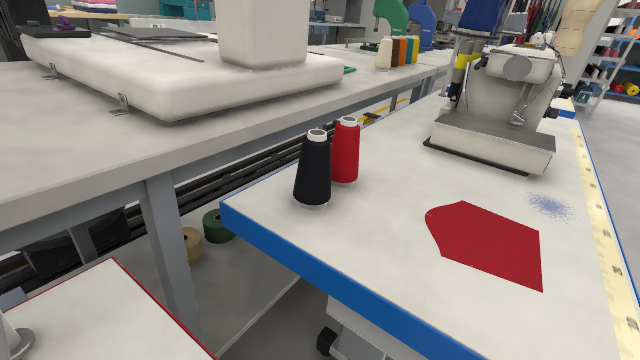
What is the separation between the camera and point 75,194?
319 mm

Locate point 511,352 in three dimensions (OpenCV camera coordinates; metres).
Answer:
(0.186, 0.167, 0.282)

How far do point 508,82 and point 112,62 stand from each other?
81.1 cm

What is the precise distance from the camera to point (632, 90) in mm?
5645

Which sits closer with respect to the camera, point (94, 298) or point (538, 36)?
point (94, 298)

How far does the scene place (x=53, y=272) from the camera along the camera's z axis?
1096 mm

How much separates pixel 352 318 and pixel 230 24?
1.714 ft

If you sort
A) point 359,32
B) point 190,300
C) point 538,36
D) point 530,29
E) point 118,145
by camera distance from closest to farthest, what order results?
point 118,145 → point 190,300 → point 538,36 → point 530,29 → point 359,32

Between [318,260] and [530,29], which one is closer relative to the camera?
[318,260]

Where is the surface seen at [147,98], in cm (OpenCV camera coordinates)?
(-26.1, -12.3, 44.0)

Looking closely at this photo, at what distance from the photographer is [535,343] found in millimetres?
293

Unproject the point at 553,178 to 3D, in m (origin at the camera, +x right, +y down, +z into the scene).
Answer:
(0.505, -0.003, 0.629)

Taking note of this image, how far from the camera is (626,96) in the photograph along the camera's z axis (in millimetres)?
5604

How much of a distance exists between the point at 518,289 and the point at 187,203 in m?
1.662

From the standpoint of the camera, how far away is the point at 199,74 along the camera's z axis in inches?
18.79

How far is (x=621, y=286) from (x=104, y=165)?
655 millimetres

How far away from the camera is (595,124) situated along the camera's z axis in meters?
4.020

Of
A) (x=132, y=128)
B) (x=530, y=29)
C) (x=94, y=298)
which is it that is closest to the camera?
(x=94, y=298)

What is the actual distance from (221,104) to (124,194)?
0.209 metres

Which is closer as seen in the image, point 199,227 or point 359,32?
point 199,227

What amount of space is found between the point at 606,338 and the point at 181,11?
3.992m

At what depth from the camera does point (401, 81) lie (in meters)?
1.014

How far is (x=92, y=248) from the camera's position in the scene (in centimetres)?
97.6
